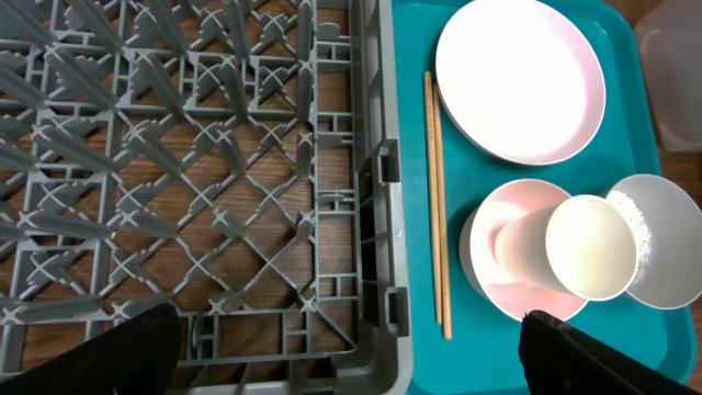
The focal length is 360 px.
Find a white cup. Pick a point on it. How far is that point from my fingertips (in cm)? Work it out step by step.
Where the fingertips would meet: at (348, 324), depth ≈ 9.5 cm
White cup: at (566, 247), depth ≈ 25.3 cm
Ahead = object depth - fingertip depth = 25.3 - 9.5 = 15.8 cm
Right of the fingertips ≈ 15.4 cm
Down from the fingertips ≈ 0.1 cm
Total distance = √(ahead² + right² + down²) = √(15.8² + 15.4² + 0.1²) = 22.1 cm
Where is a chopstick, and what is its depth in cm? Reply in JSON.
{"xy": [428, 75], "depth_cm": 35.6}
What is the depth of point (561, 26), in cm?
37.9
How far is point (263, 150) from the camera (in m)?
0.31
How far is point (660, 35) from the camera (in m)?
0.38
